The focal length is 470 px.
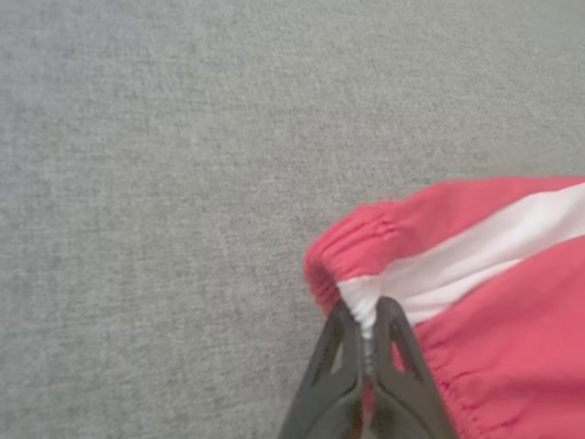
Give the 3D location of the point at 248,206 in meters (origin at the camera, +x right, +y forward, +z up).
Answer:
(-0.012, 0.139, 0.003)

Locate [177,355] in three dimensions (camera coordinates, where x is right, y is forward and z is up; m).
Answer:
(-0.026, 0.112, -0.032)

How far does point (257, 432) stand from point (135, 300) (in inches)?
1.67

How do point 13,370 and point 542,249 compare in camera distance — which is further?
point 542,249

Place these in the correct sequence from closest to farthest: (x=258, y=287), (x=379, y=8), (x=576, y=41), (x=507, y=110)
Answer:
(x=258, y=287) → (x=507, y=110) → (x=379, y=8) → (x=576, y=41)

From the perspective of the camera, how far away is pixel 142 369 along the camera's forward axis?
108 millimetres

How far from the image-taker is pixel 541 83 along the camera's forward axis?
225 mm

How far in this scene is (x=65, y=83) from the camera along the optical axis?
0.489ft

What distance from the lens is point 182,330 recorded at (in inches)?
4.54

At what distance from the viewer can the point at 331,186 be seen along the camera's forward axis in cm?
15.1

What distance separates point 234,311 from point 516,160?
13.1cm

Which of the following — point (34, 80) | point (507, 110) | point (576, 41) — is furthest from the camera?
point (576, 41)

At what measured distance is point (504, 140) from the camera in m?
0.19

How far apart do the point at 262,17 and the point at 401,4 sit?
79 mm

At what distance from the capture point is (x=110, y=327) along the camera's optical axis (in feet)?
0.37

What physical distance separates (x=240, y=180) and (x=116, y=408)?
70 mm

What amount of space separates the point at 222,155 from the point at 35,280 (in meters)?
0.06

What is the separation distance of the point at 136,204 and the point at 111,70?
0.05 m

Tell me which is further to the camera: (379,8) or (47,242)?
(379,8)

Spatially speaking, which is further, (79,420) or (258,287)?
(258,287)

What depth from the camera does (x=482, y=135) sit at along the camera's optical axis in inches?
7.34

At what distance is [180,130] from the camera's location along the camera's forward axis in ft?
0.49

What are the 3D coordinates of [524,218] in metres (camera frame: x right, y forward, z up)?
(0.079, 0.154, 0.001)
